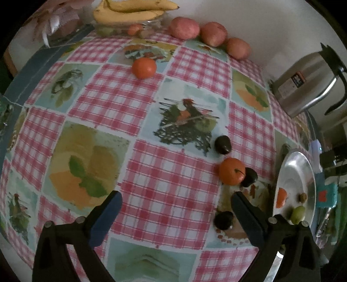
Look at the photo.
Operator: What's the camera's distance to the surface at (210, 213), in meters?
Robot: 0.157
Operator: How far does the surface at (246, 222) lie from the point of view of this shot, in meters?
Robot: 0.074
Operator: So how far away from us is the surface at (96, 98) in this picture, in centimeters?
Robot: 16.4
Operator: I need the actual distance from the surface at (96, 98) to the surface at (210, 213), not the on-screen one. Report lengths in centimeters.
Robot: 23.0
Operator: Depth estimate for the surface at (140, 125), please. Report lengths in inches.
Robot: 6.6
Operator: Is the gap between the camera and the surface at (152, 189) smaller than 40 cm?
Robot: Yes
